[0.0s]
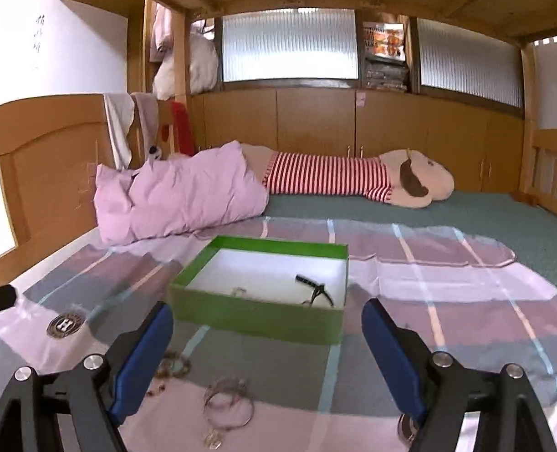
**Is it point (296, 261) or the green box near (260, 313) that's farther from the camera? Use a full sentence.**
Between point (296, 261) and the green box near (260, 313), the more distant from the lens is point (296, 261).

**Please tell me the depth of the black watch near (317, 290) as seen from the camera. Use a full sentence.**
The range from the camera to the black watch near (317, 290) is 39.8 cm.

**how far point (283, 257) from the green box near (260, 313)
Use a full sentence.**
Point (283, 257) and the green box near (260, 313) sit about 19.8 cm from each other.

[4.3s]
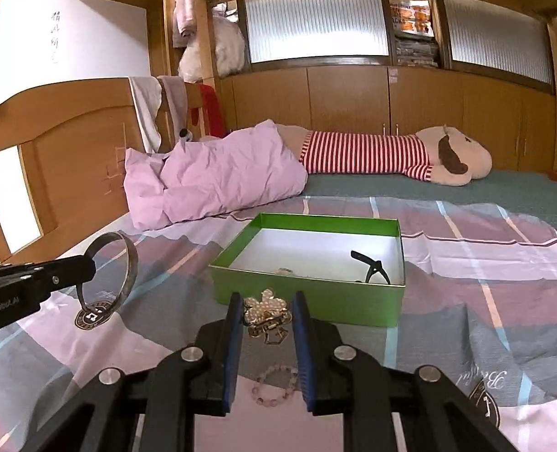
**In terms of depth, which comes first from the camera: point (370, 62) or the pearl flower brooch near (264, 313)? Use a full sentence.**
Weighing point (370, 62) against the pearl flower brooch near (264, 313) for camera distance, the nearer is the pearl flower brooch near (264, 313).

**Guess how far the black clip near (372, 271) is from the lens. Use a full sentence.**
The z-distance from the camera to the black clip near (372, 271) is 35.2 cm.

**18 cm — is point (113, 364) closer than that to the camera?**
No

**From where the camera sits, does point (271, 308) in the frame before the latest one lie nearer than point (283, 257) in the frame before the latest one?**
Yes

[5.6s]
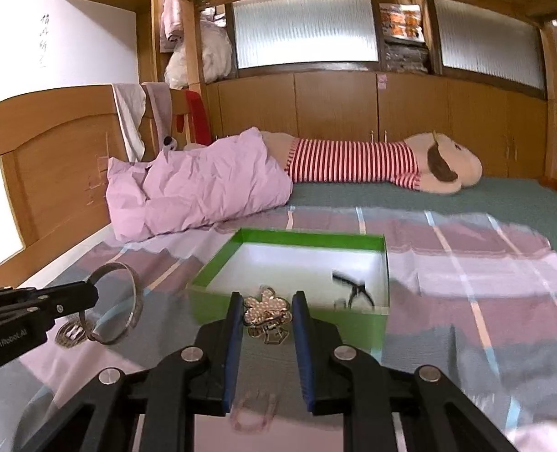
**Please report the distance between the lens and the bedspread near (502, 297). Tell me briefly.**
The bedspread near (502, 297) is at a depth of 36.4 cm.

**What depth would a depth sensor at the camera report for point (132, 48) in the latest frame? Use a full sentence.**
Point (132, 48) in the latest frame sits 210.7 cm from the camera.

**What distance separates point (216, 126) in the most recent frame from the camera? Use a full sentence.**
The camera's distance to point (216, 126) in the most recent frame comes out to 134.1 cm.

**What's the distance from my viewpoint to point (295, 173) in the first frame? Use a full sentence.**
Point (295, 173) in the first frame lies at roughly 114.0 cm from the camera.

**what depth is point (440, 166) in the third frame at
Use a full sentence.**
The depth of point (440, 166) in the third frame is 89.2 cm.

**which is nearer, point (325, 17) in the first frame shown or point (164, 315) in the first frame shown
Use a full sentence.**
Checking point (325, 17) in the first frame shown against point (164, 315) in the first frame shown, the one with less depth is point (164, 315) in the first frame shown.

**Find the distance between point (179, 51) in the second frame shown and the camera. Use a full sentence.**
Relative to the camera, point (179, 51) in the second frame shown sits at a depth of 130.9 cm.

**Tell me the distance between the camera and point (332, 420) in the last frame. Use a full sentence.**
The scene depth at point (332, 420) in the last frame is 24.2 cm.

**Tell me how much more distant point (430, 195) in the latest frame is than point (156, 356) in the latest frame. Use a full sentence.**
The distance from the camera to point (430, 195) in the latest frame exceeds that to point (156, 356) in the latest frame by 54.5 cm.

